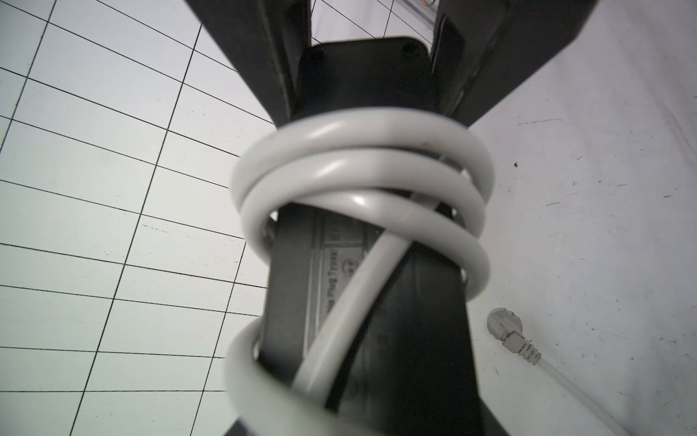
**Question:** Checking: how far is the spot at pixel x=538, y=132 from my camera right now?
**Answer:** 0.30m

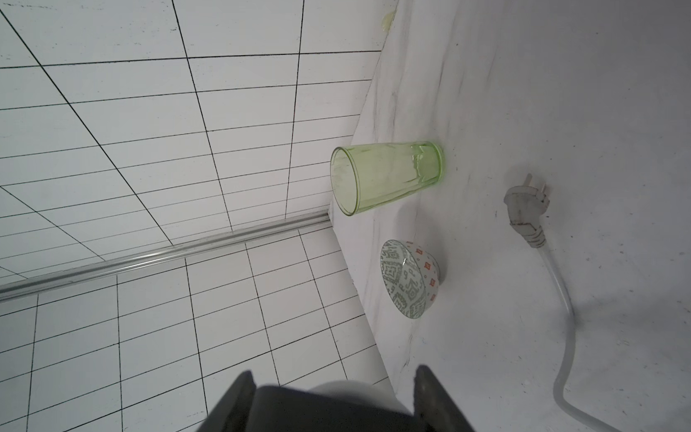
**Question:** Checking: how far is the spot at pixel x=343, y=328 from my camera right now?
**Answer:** 0.77m

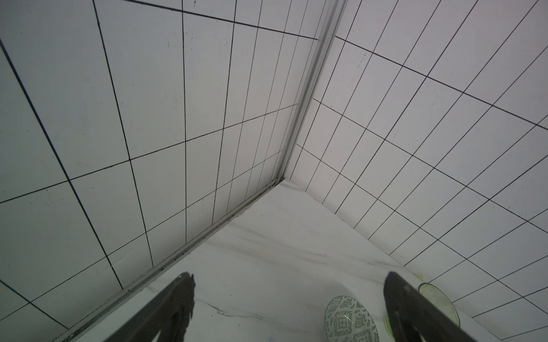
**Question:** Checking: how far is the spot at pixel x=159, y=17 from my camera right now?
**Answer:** 0.20m

